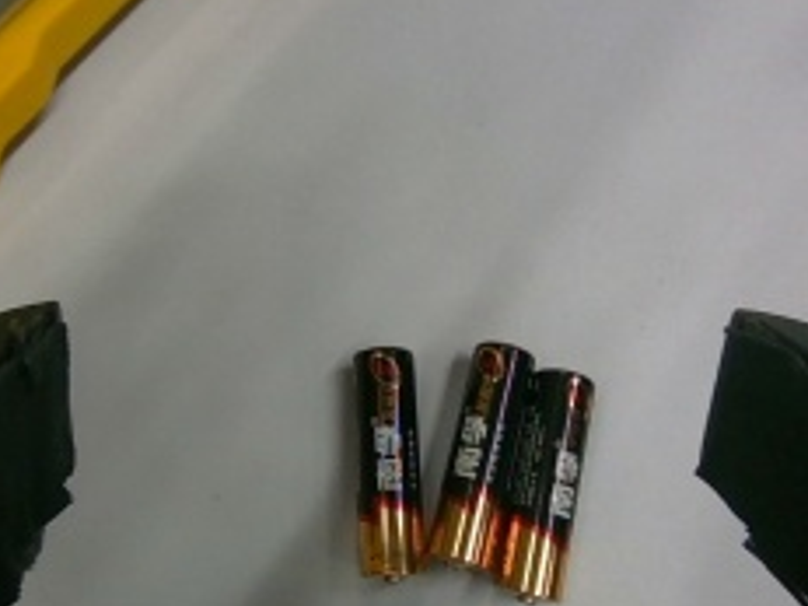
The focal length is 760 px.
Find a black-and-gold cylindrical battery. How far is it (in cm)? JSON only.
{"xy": [393, 537], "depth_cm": 15.9}
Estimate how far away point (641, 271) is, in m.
0.190
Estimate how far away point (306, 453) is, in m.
0.176
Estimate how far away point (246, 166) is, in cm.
20.0
